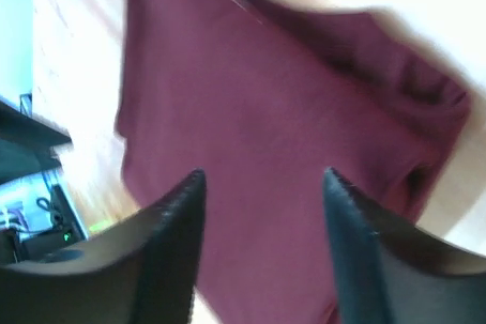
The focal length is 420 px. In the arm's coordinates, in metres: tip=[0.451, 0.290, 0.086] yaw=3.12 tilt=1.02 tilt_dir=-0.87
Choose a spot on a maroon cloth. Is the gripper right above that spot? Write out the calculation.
Maroon cloth: pixel (249, 90)
Where the gripper would land: (336, 157)
Error right in the picture ≈ -0.061 m
Error up in the picture ≈ 0.024 m
Picture right, in the arm's axes = (cos(yaw), sin(yaw)) = (cos(3.12), sin(3.12)) = (-1.000, 0.022)
Picture up, in the arm's axes = (-sin(yaw), cos(yaw)) = (-0.022, -1.000)
Move = error right × picture right + error up × picture up = -0.061 × (-1.000, 0.022) + 0.024 × (-0.022, -1.000) = (0.060, -0.025) m
Target = tip + move = (0.451, 0.290) + (0.060, -0.025) = (0.511, 0.265) m
Length of the move = √(0.060² + (-0.025)²) = 0.065 m
Lined up (within 0.02 m)? 0.065 ≥ 0.02, so no
